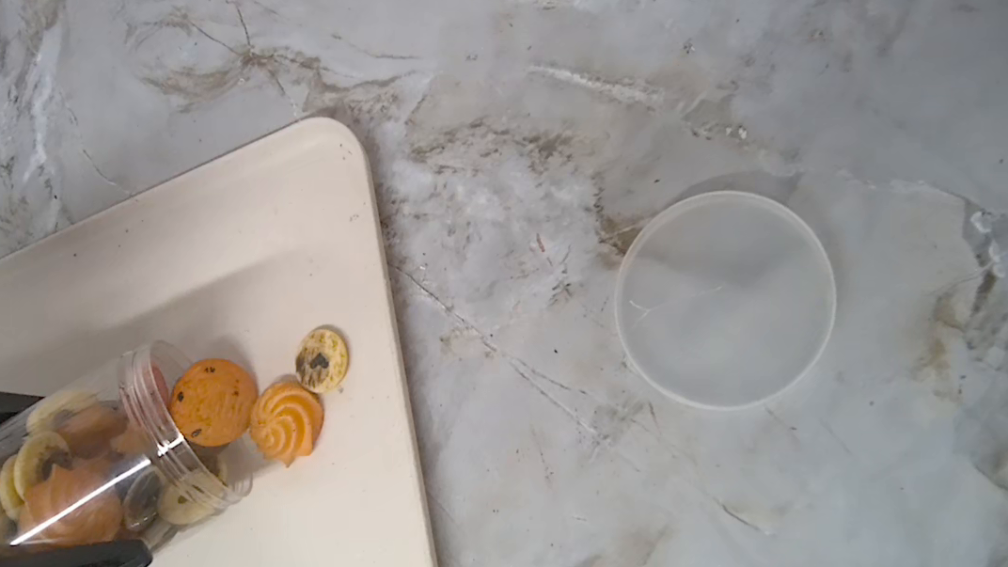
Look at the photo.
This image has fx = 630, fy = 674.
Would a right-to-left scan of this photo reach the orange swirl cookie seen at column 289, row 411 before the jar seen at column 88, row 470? yes
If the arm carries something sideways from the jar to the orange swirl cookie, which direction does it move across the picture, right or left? right
